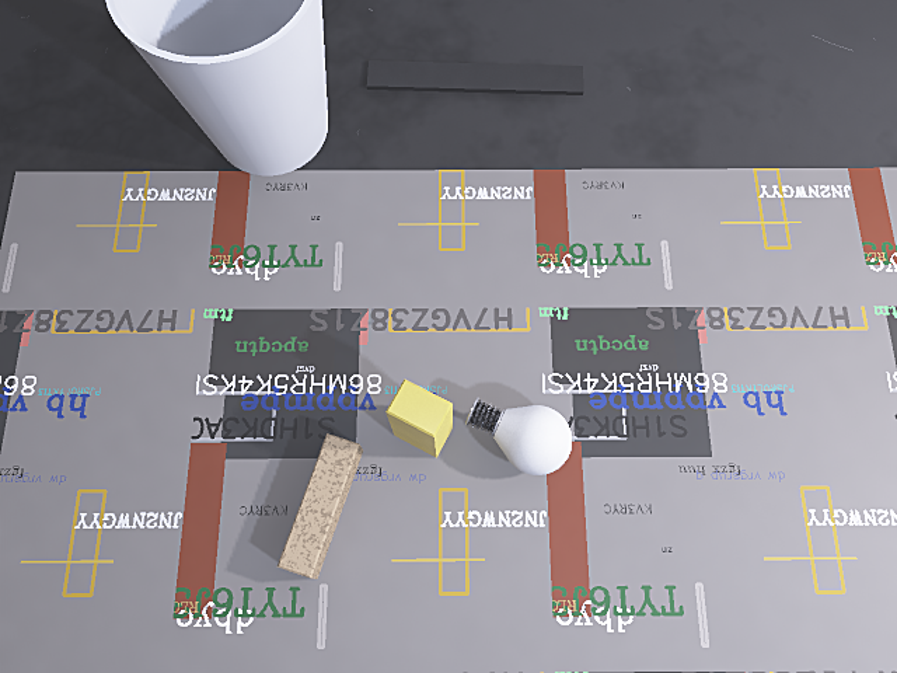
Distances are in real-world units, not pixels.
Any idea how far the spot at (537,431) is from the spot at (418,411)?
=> 5.5 cm
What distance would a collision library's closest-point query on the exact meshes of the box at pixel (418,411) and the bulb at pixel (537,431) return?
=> 0.6 cm
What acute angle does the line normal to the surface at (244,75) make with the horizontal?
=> 7 deg
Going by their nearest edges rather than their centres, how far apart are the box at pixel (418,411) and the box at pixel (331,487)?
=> 1.6 cm
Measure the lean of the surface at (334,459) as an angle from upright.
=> 90 deg
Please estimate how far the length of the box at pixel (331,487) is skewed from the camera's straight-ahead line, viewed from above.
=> 18 deg
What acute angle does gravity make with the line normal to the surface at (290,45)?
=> 83 deg
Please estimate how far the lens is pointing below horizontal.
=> 72 deg
